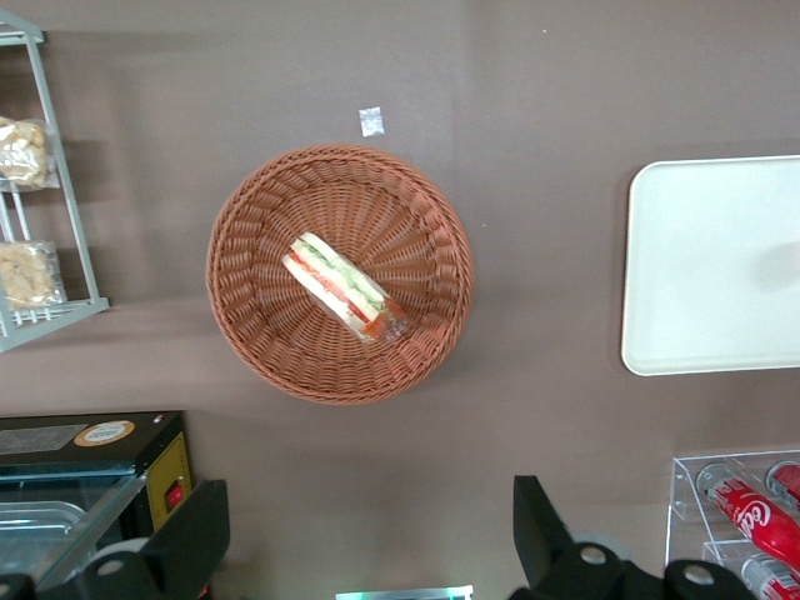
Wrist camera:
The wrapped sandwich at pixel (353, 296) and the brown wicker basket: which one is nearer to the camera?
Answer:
the wrapped sandwich
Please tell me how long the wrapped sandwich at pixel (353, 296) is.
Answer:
15.6 cm
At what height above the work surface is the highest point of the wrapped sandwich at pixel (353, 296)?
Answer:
12.6 cm
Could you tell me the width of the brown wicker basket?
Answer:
29.2 cm
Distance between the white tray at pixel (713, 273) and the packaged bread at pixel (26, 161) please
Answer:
76.3 cm
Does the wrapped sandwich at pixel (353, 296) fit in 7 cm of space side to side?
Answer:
yes
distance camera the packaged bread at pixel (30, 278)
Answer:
48.2 cm
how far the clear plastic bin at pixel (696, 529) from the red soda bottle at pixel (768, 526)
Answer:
13.9 cm
